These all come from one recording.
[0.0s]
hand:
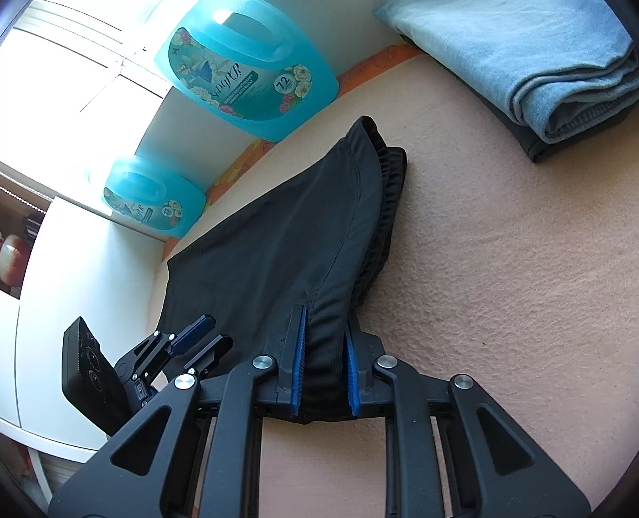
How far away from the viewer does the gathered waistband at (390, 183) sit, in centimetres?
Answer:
15.9 cm
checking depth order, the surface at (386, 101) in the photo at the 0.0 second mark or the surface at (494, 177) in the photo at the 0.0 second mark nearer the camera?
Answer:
The surface at (494, 177) in the photo at the 0.0 second mark
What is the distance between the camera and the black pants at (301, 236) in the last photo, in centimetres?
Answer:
20.4 cm
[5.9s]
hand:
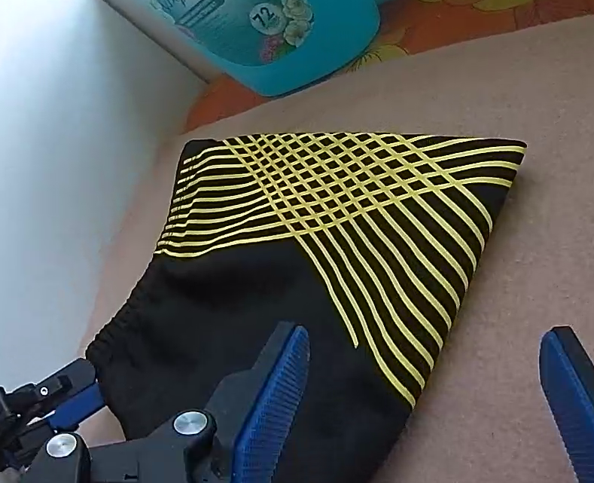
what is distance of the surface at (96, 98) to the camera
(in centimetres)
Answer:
47.0 cm
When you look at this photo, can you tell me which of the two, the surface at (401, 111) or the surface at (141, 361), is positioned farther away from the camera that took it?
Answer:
The surface at (141, 361)
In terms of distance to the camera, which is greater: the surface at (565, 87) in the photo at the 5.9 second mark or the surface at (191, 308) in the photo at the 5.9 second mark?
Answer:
The surface at (191, 308) in the photo at the 5.9 second mark
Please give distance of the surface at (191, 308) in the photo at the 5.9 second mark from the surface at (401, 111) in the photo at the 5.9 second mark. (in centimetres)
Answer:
17.1 cm
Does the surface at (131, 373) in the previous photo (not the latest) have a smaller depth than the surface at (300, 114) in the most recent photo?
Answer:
Yes
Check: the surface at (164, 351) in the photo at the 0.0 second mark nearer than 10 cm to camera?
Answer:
No
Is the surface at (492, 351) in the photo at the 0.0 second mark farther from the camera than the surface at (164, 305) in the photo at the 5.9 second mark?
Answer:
No
